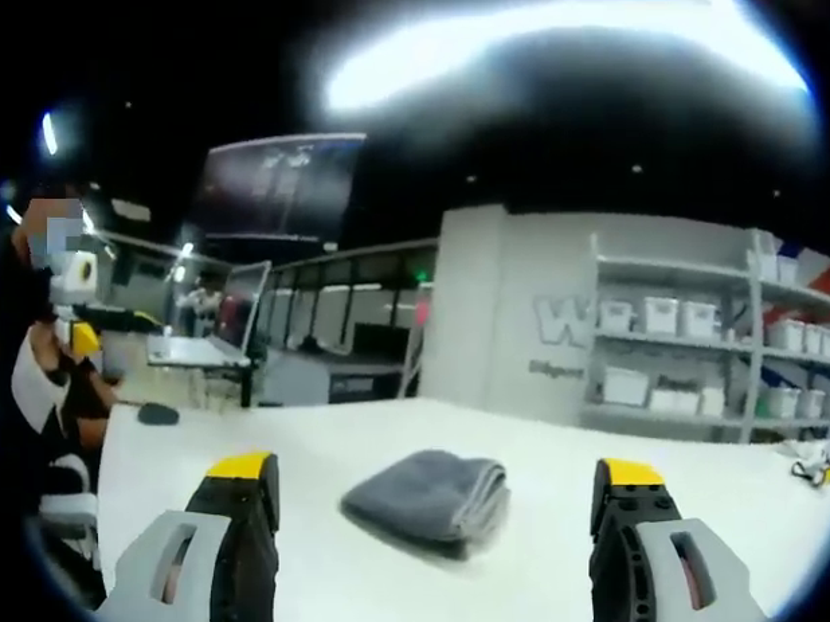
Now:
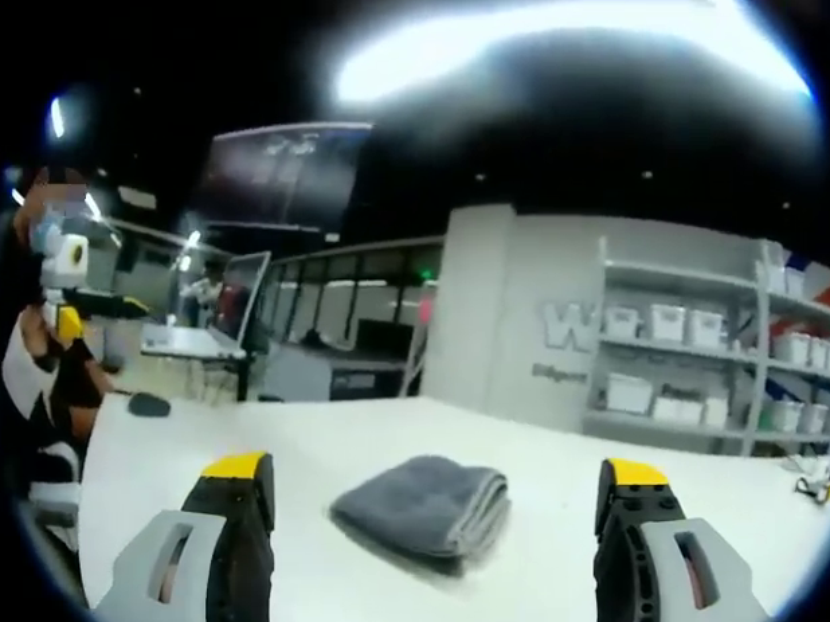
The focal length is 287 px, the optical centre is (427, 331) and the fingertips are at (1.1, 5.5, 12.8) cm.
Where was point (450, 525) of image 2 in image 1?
[454, 512]
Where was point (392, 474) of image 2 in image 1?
[399, 468]
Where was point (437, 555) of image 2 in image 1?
[442, 539]
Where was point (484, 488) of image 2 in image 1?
[484, 477]
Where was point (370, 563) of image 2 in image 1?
[379, 551]
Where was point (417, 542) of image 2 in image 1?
[423, 528]
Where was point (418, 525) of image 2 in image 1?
[424, 513]
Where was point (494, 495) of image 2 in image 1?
[494, 483]
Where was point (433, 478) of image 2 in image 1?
[436, 470]
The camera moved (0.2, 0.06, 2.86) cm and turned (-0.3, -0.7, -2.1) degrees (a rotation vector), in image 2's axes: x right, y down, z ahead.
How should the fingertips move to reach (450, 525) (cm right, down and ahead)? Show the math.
Match in image 1: (454, 512)
Lens distortion: too large to triangulate
Depth ≈ 23.8 cm
Right of the camera ≈ 2.3 cm
Down from the camera ≈ 19.5 cm
From the fingertips = (right, down, depth) - fingertips = (2.3, 19.5, 23.8) - (1.1, 5.5, 12.8) = (1.2, 14.0, 11.0) cm
Between the fingers? no
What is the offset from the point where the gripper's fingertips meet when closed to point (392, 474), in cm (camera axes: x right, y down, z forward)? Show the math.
Match in image 1: (399, 468)
Lens distortion: small
Without the rotation = (399, 468) rotated by (0.3, 0.7, 2.1) degrees = (398, 465)
Shift in y = 465 - 474 = -9 px, too small to triangulate
Depth ≈ 34.9 cm
Right of the camera ≈ -4.6 cm
Down from the camera ≈ 19.3 cm
From the fingertips = (right, down, depth) - fingertips = (-4.6, 19.3, 34.9) - (1.1, 5.5, 12.8) = (-5.7, 13.8, 22.1) cm
Between the fingers? no
